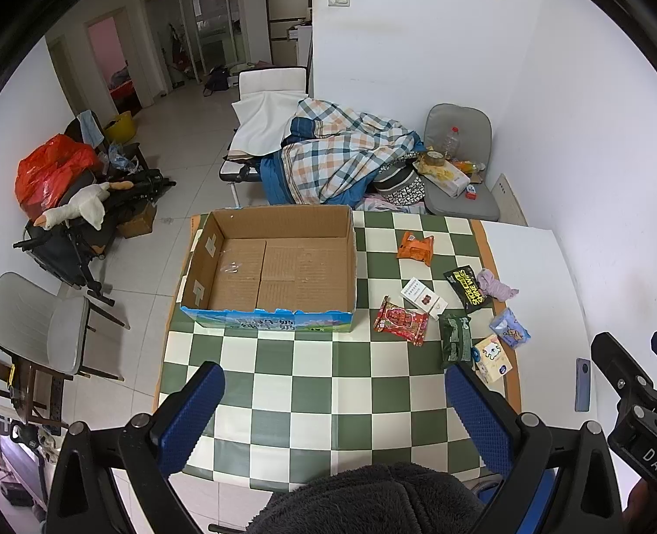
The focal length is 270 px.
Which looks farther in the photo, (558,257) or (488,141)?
(488,141)

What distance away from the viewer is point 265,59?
2.852 metres

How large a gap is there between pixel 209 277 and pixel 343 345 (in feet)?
1.136

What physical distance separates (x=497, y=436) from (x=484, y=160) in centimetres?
152.6

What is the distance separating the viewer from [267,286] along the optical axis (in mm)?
599

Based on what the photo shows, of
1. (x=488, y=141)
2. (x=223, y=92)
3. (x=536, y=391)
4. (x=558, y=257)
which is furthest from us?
(x=223, y=92)

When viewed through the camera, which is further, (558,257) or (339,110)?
(339,110)

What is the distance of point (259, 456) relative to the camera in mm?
414

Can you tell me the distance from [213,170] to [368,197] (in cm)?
141.3

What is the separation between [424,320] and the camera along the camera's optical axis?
54.0 cm

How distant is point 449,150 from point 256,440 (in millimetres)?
1443

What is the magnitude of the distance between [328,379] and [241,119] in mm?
1440

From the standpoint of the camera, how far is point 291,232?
25.49 inches

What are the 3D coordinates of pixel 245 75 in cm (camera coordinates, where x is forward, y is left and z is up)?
(115.5, 45.9, 107.2)

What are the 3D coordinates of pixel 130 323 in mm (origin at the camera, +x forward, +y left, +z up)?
(1292, 1226, -322)

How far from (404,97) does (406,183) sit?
0.457m

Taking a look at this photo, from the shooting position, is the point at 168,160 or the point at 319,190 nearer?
the point at 319,190

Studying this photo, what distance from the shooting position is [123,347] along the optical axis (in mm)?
1214

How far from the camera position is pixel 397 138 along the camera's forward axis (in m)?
1.136

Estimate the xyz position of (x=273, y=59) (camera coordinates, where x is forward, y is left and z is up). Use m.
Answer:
(2.925, 0.791, 2.986)

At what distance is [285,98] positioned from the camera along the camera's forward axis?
1218mm

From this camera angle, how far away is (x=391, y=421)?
0.452m

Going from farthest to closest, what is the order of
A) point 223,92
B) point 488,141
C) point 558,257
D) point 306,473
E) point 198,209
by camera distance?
point 223,92 → point 198,209 → point 488,141 → point 558,257 → point 306,473
